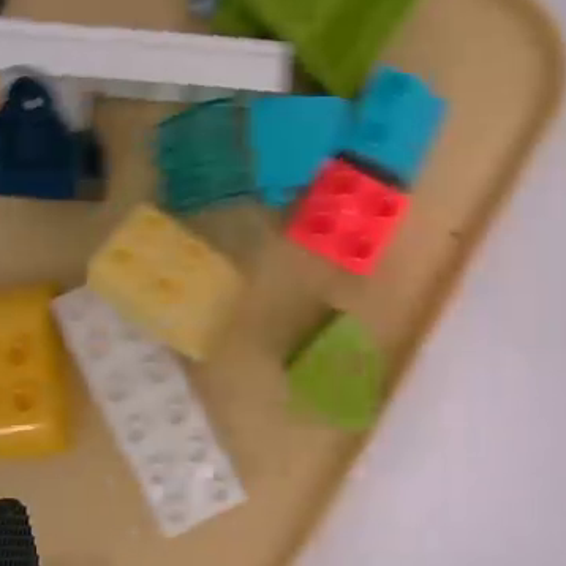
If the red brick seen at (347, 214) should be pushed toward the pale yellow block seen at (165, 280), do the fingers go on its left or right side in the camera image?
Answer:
right
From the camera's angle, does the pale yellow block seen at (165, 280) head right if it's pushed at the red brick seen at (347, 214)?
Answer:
yes
